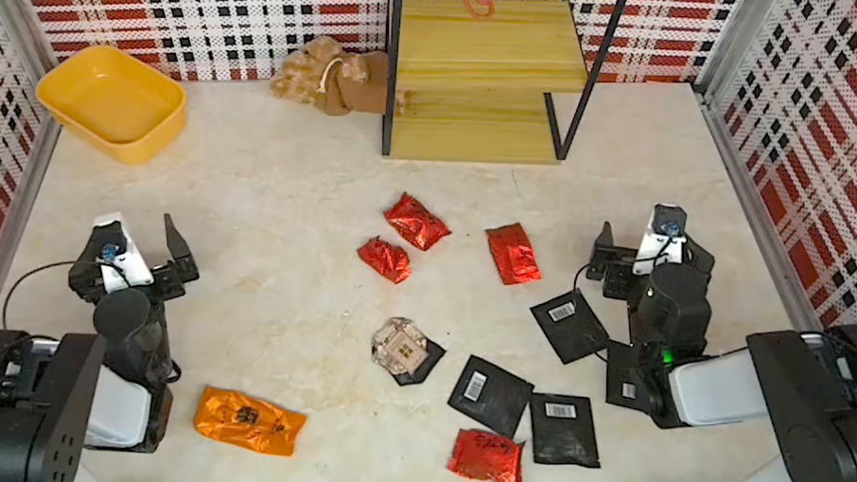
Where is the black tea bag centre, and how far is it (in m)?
(495, 397), 0.885 m
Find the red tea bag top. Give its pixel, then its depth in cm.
(411, 219), 103.2 cm
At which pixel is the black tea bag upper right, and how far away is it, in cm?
(568, 321), 94.8 cm
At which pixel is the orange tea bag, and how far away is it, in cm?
(257, 421), 85.3 cm
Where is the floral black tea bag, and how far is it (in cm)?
(403, 349), 91.9 cm
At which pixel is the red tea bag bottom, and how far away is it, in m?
(494, 456), 0.803 m
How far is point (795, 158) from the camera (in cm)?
105.3
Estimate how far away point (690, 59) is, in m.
1.243
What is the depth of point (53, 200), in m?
1.091
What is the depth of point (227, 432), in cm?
85.2
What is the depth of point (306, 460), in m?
0.845
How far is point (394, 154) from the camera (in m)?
1.133
